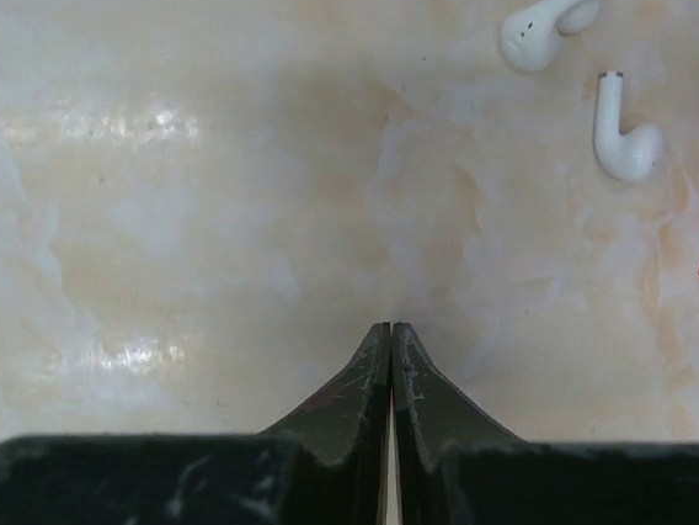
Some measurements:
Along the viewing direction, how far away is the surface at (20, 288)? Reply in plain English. Roughly 14.2 centimetres.
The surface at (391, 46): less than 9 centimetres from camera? No
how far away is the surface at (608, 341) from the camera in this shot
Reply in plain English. The depth is 16.4 centimetres.
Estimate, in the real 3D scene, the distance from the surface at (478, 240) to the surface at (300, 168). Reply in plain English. approx 5.4 centimetres
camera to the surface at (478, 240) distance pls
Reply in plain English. I'd estimate 15.2 centimetres.
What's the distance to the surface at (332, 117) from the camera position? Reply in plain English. That's 14.0 centimetres.
